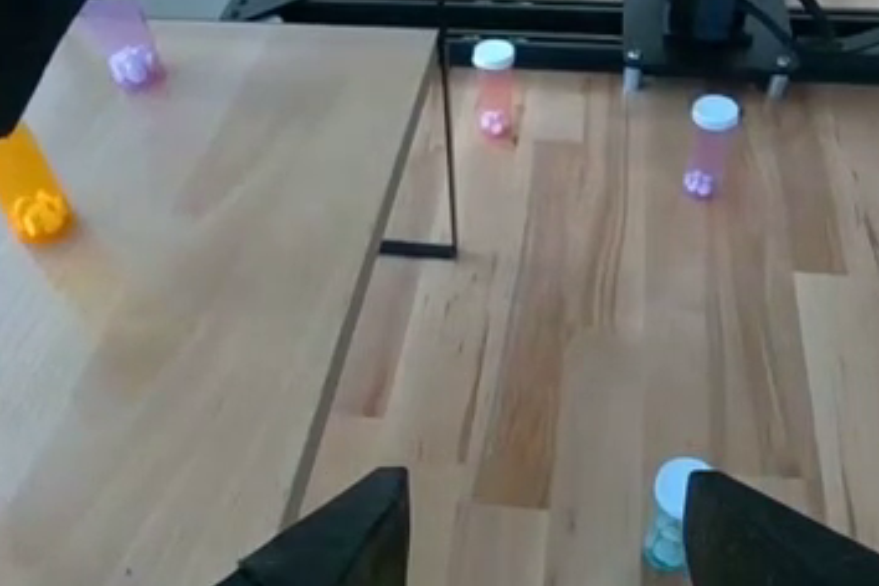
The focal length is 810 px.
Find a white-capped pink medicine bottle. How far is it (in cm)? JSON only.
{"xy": [713, 105], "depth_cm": 48.8}
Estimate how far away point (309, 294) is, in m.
0.28
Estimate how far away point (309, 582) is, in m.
0.07
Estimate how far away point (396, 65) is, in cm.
36.6
